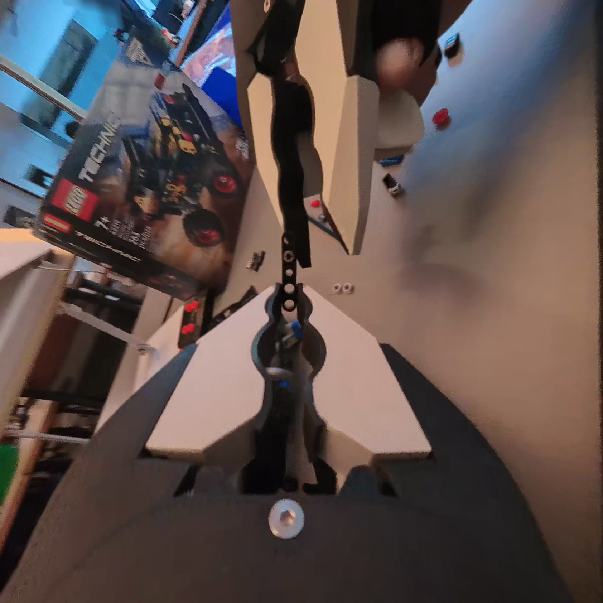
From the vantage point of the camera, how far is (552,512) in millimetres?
111

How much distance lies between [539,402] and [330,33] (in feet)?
0.557

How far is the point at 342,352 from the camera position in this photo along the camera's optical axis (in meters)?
0.091

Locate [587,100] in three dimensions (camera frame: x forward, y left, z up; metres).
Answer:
(0.164, -0.148, 0.104)

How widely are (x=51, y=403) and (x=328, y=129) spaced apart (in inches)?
69.63

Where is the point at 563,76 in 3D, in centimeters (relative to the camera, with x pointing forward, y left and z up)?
(17.8, -14.6, 12.6)

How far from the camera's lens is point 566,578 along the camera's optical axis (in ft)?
0.335

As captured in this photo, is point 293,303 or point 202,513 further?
point 293,303

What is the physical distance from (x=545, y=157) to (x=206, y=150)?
35.9cm

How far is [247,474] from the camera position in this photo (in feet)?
0.608

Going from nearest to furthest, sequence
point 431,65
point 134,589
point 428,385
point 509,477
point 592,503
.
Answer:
point 134,589, point 509,477, point 428,385, point 592,503, point 431,65

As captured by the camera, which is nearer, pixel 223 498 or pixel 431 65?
pixel 223 498

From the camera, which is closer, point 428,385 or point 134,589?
point 134,589

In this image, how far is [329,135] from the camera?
0.121 metres

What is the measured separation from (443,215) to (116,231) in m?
0.292

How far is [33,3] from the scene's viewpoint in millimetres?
4780

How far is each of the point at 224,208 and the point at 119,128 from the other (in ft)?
0.441

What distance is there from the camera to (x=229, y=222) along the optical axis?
1.288 feet

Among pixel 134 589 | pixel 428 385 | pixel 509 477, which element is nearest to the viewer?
pixel 134 589

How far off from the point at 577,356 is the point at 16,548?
7.275 feet

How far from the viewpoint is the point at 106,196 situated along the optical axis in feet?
0.932

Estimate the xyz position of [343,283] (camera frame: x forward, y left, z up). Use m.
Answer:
(0.232, -0.032, 0.014)

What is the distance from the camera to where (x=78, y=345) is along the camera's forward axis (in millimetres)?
1192
